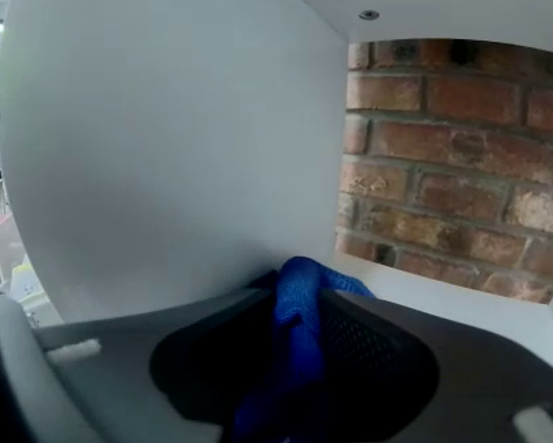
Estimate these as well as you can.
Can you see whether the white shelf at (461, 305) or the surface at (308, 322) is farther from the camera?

I think the white shelf at (461, 305).

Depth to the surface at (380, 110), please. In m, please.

Around 0.220 m.

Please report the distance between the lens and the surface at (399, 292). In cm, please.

About 16.8 cm from the camera.

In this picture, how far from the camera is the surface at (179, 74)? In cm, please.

Roughly 6.1 cm.

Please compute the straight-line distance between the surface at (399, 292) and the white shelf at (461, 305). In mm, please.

It comes to 62 mm.

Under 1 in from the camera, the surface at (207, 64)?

No.

